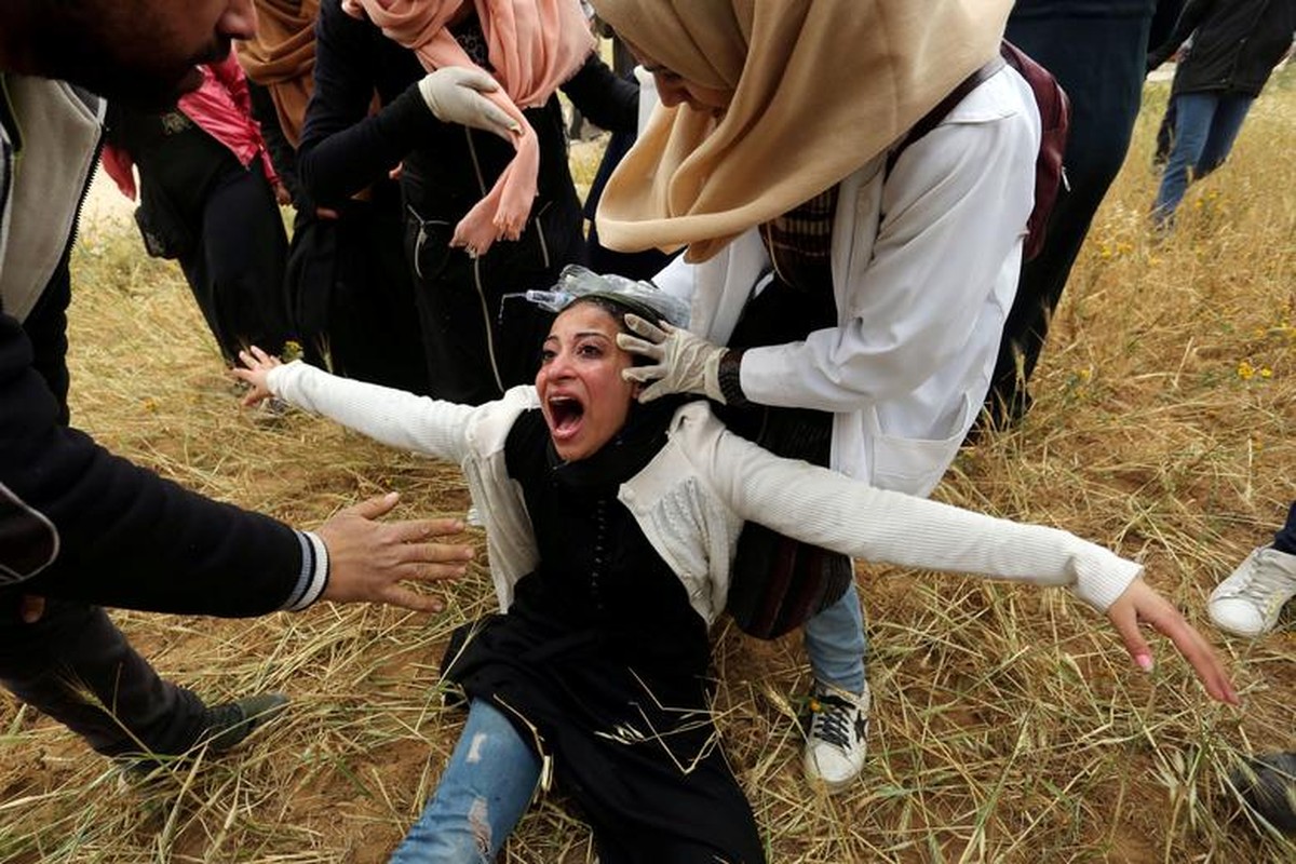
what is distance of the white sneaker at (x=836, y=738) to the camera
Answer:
Around 150.3 centimetres.
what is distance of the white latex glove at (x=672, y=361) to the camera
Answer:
Around 132.7 centimetres.
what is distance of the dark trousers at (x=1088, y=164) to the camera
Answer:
Around 180.0 centimetres.
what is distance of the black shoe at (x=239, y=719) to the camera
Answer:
Around 156.4 centimetres.
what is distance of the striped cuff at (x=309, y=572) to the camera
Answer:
Around 109.1 centimetres.
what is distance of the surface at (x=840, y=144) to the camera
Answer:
Around 102.3 centimetres.
